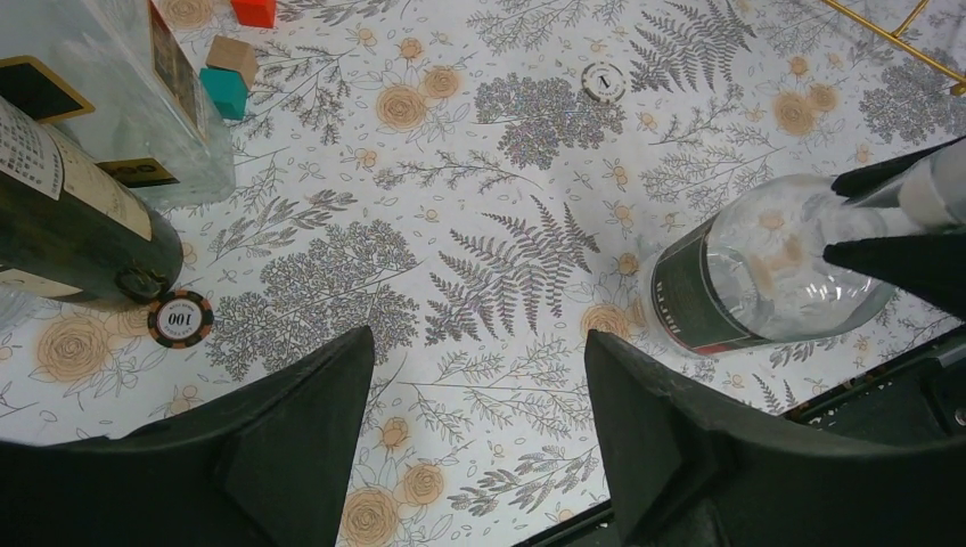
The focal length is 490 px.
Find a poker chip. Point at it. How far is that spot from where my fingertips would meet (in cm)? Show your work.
Where the fingertips would meet: at (478, 340), depth ≈ 14.9 cm
Poker chip: at (179, 316), depth ≈ 32.6 cm
Ahead = object depth - fingertip depth = 32.6 - 14.9 = 17.7 cm
Right of the fingertips ≈ -20.3 cm
Down from the fingertips ≈ 0.6 cm
Distance = √(ahead² + right² + down²) = √(17.7² + (-20.3)² + 0.6²) = 26.9 cm
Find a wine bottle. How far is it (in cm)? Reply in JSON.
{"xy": [89, 245], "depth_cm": 24.0}
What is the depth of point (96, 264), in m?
0.251
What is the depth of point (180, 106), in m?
0.255
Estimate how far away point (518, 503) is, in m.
0.339
